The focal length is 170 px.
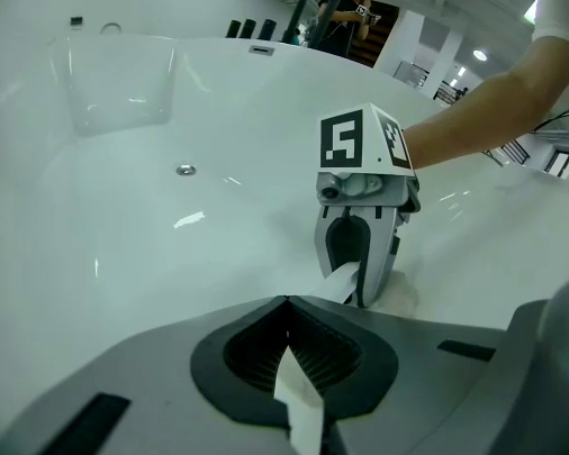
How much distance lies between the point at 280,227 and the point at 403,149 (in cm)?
33.9

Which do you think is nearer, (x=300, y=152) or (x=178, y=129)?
(x=300, y=152)

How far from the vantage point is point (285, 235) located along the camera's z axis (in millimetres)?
432

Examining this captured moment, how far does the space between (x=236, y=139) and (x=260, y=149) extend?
0.109 meters

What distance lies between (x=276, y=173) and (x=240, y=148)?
164 mm

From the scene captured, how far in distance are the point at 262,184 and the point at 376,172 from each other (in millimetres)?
397

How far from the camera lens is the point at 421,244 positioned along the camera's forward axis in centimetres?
32.3

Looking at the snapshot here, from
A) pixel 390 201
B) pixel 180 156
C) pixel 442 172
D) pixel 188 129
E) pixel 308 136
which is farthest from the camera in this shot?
pixel 188 129

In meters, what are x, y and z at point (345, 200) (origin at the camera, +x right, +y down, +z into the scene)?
(0.066, -0.029, 0.177)

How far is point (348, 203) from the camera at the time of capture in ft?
0.574

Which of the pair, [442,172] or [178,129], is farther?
[178,129]

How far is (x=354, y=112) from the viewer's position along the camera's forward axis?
0.419 feet

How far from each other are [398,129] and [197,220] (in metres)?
0.428

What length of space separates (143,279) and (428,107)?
2.158 ft

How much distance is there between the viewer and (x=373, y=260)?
150 millimetres

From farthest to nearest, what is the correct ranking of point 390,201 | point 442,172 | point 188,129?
point 188,129 → point 442,172 → point 390,201

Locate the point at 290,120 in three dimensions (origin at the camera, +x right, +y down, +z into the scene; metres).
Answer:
(0.016, -0.281, 0.398)

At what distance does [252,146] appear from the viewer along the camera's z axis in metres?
0.482

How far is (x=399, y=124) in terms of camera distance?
0.278 metres

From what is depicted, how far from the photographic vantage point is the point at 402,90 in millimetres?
249

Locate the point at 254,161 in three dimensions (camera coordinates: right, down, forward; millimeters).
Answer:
(-91, -202, 491)

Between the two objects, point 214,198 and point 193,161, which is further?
point 193,161

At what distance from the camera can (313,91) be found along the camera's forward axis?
1.129 ft
